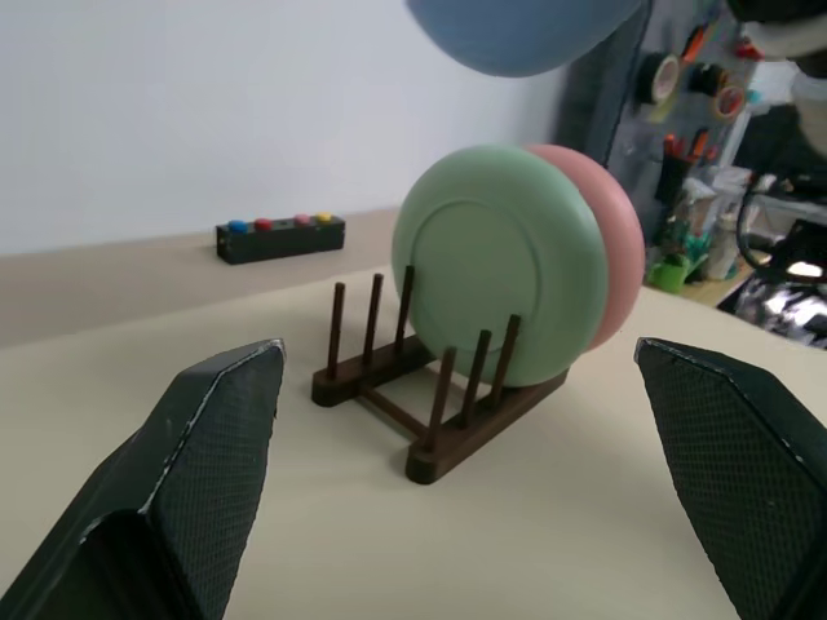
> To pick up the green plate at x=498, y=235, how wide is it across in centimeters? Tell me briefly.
15.7 cm
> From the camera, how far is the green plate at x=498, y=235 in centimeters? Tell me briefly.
Approximately 35.6 cm.
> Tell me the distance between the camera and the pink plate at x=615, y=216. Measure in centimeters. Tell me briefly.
Depth: 38.0 cm.
